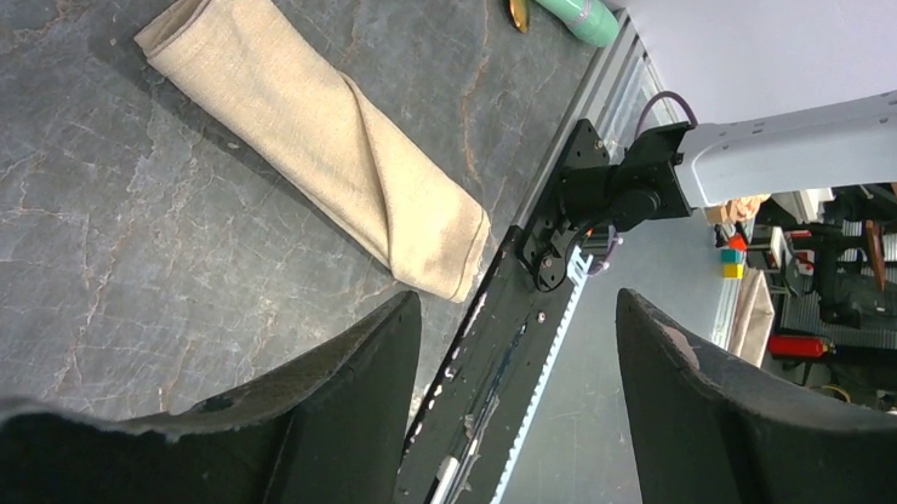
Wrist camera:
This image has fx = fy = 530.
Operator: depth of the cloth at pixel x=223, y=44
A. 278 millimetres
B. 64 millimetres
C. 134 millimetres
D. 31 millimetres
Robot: A
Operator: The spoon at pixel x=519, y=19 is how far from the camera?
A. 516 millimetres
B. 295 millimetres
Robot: A
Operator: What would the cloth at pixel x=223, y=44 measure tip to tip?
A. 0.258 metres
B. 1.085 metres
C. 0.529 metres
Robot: A
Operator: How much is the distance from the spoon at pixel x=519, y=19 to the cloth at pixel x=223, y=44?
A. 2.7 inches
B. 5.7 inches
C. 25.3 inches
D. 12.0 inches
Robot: D
